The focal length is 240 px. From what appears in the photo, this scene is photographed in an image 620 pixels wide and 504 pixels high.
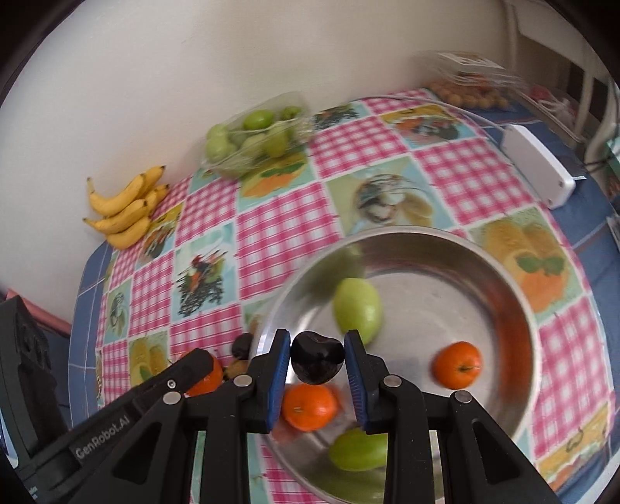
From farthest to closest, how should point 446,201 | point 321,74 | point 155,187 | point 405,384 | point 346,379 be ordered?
point 155,187
point 321,74
point 446,201
point 346,379
point 405,384

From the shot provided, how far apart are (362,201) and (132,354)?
40.5 centimetres

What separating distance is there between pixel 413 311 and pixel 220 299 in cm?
20.9

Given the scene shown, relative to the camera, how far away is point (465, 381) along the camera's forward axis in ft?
0.434

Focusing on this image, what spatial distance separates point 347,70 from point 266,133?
0.209m

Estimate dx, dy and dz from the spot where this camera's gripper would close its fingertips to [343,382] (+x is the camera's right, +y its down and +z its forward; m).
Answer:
(0.024, 0.056, 0.057)

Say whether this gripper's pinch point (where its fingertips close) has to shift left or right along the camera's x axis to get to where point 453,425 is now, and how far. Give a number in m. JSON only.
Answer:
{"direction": "right", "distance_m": 0.041}

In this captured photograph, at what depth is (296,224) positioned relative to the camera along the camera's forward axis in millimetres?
271

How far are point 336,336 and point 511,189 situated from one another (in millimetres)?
267

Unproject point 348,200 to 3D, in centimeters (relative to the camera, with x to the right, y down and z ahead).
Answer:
(3.9, -8.3, 26.1)

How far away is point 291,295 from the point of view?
20.4 cm

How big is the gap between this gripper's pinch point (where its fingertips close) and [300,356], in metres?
0.021

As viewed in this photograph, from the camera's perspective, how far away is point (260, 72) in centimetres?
29.8

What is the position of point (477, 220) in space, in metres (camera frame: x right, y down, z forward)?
(0.170, -0.055, 0.202)

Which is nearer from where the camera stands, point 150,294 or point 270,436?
point 270,436

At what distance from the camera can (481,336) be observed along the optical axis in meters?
0.161

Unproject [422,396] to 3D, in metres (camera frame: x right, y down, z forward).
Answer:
(0.036, 0.041, 0.065)

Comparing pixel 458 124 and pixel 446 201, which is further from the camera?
pixel 458 124

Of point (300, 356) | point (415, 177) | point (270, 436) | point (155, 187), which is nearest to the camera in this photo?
point (300, 356)

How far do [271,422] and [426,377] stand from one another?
152mm

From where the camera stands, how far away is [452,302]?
0.597 ft

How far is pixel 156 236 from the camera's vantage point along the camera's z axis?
379 mm

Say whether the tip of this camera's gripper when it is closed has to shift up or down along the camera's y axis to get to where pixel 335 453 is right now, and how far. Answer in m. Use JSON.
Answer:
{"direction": "down", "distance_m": 0.095}

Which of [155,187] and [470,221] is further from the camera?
[155,187]

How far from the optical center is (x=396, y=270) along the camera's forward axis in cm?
20.7

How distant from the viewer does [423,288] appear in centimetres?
19.5

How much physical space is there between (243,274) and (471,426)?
0.259 m
